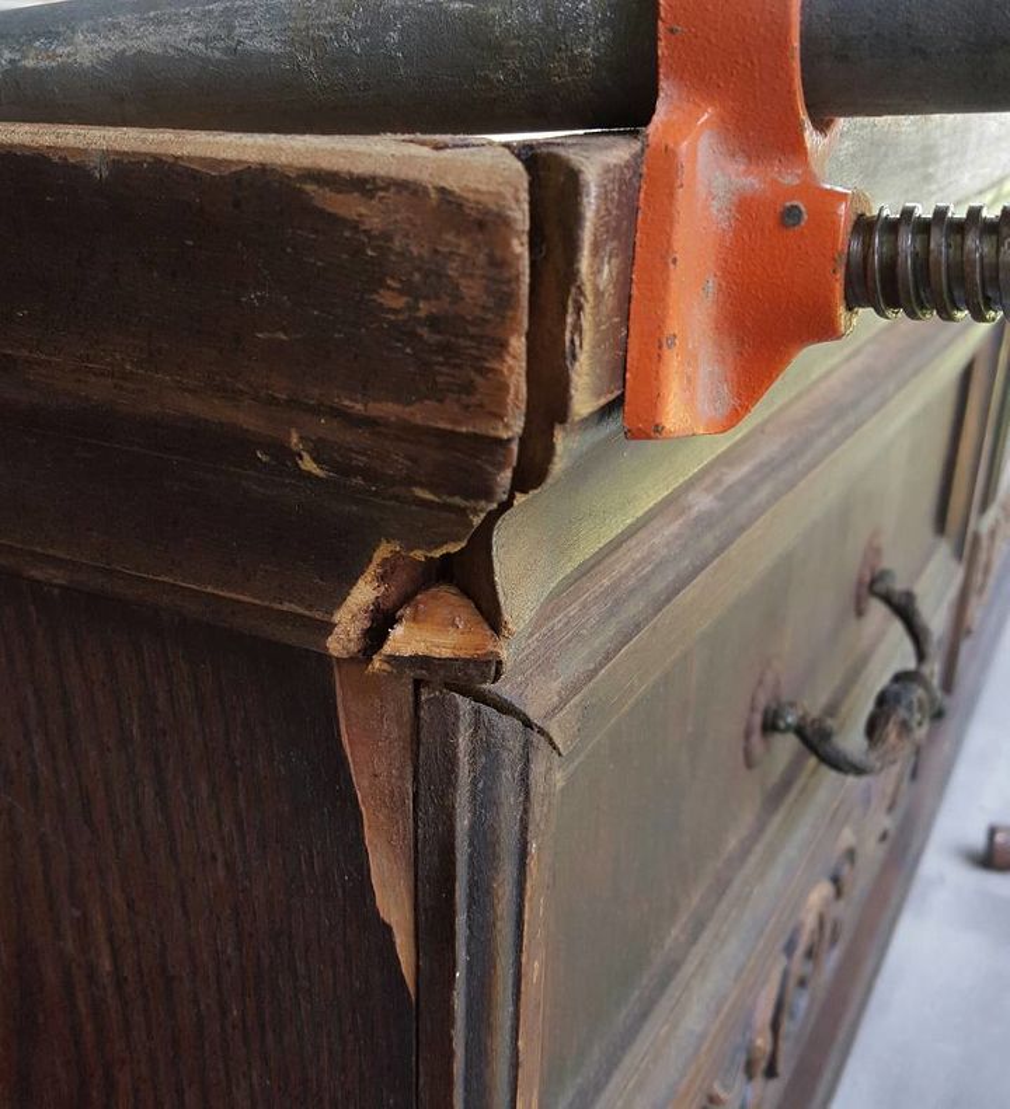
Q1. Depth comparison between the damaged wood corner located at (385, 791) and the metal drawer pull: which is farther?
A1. the metal drawer pull

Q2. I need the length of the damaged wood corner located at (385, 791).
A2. 6.1 centimetres

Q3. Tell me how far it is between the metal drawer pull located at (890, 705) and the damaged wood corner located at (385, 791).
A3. 31.6 centimetres

